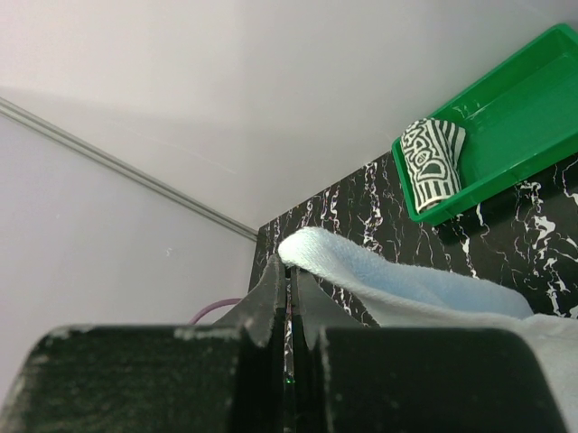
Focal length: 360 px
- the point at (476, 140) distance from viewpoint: 72.9 centimeters
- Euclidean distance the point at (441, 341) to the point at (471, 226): 69.2 centimeters
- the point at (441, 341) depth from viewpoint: 3.3 centimeters
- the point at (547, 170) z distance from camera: 58.6 centimeters
